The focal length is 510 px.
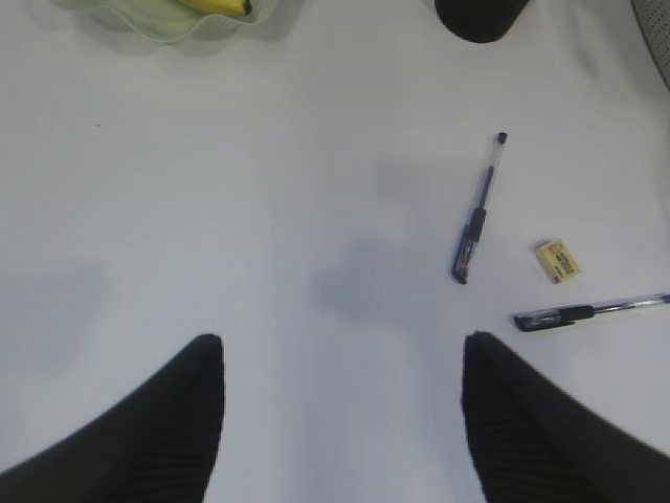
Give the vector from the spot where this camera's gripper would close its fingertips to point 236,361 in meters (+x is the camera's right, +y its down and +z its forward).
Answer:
(-0.070, 0.055, 0.231)

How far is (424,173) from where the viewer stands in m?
0.436

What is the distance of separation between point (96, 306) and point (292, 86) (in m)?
0.232

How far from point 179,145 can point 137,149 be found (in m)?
0.030

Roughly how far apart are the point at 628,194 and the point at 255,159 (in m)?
0.336

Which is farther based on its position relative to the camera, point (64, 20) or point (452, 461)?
point (64, 20)

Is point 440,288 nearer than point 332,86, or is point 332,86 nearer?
point 440,288

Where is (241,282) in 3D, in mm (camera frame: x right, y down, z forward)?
(-68, 35, 371)

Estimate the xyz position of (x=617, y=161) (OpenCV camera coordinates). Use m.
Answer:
(0.261, -0.066, 0.482)

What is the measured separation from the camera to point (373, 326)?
37.9cm

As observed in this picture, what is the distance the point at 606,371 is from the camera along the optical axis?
40.6 cm

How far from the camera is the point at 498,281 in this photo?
414mm

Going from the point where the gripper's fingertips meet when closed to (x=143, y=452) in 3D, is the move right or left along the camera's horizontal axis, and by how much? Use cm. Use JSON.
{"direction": "left", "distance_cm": 3.0}

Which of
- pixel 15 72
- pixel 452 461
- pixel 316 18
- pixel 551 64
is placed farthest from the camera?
pixel 551 64

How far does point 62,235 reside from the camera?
1.172ft

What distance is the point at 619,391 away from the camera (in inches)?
15.84

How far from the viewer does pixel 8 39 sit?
15.78 inches

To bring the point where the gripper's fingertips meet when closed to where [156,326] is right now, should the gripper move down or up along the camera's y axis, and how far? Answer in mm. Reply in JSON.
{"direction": "down", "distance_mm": 31}

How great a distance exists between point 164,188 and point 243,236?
2.70 inches

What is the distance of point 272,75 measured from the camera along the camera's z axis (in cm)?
43.9

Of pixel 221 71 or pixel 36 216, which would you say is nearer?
pixel 36 216

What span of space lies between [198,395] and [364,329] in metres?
0.284

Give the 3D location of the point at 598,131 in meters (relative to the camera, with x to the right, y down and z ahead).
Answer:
(0.248, -0.096, 0.491)

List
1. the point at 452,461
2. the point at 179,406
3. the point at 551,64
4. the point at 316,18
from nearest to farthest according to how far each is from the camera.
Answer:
the point at 179,406
the point at 452,461
the point at 316,18
the point at 551,64

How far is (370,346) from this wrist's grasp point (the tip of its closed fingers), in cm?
25.9

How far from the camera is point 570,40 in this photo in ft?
1.724

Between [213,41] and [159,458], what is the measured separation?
41.4 centimetres
